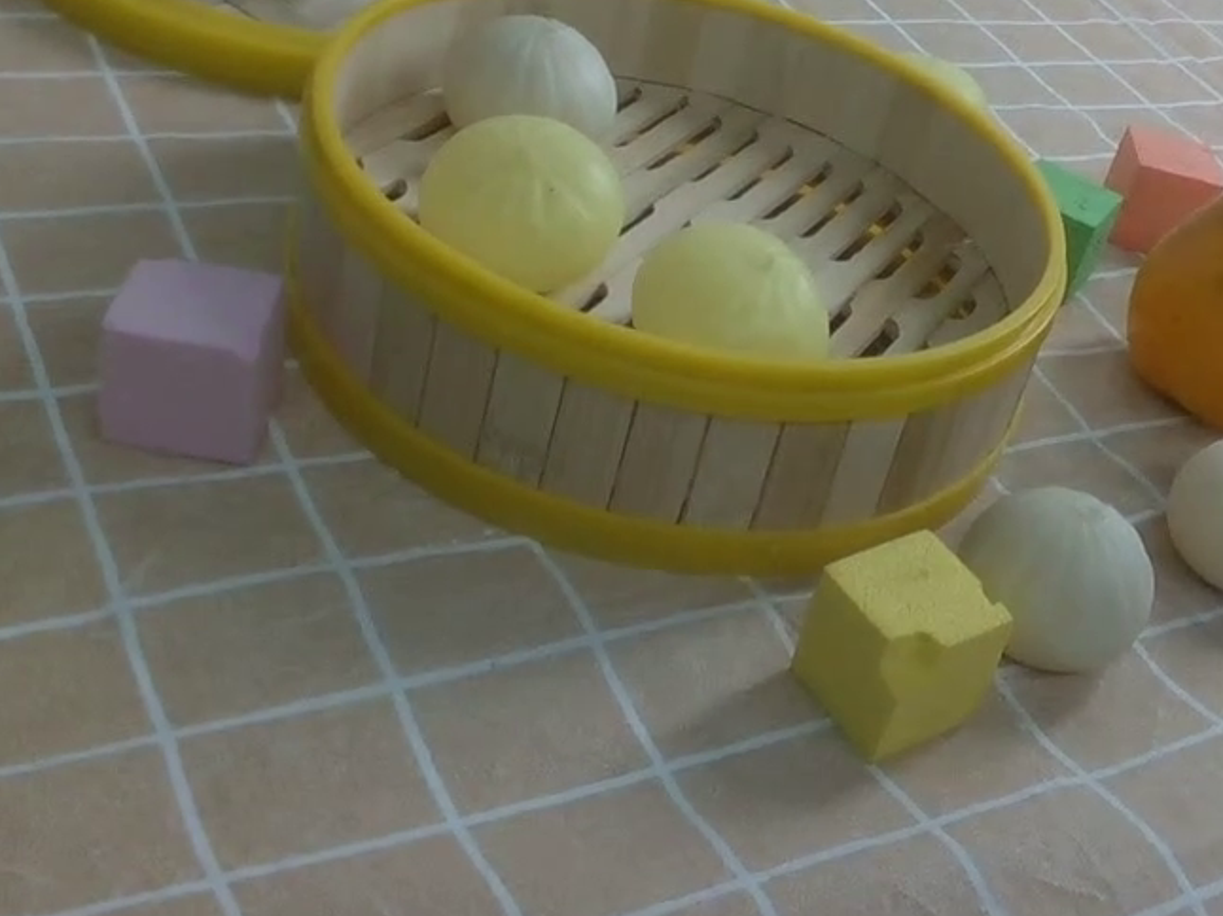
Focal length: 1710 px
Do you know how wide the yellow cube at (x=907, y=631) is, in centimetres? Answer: 4.7 centimetres wide.
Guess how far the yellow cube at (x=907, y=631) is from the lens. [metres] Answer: 0.392 metres from the camera.
